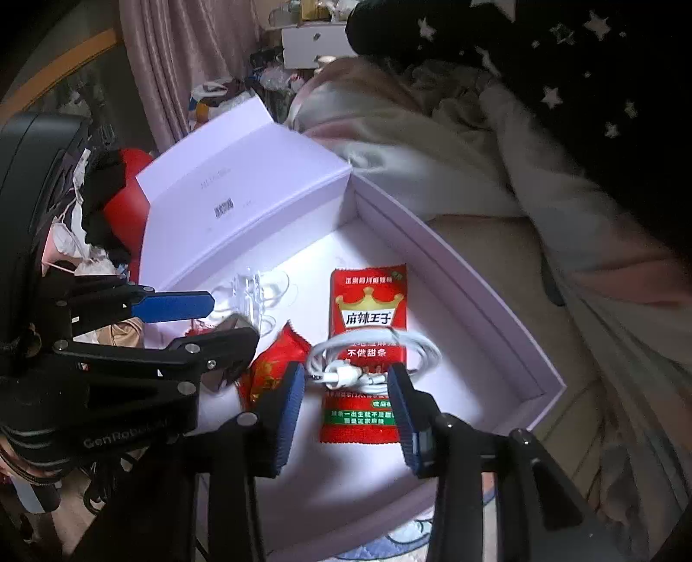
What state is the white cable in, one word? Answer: Coiled
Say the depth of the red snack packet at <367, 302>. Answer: It's about 20.1cm away.
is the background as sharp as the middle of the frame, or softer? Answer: The background looks softer and hazier than the middle of the frame.
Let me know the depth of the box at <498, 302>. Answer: Maybe 13.4cm.
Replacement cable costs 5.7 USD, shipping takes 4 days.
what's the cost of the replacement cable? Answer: The replacement cable costs 5.7 USD.
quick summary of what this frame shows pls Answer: Black gripper fingers reach over a white box holding red packets and a coiled white cable, with rumpled bedding and clutter around it.
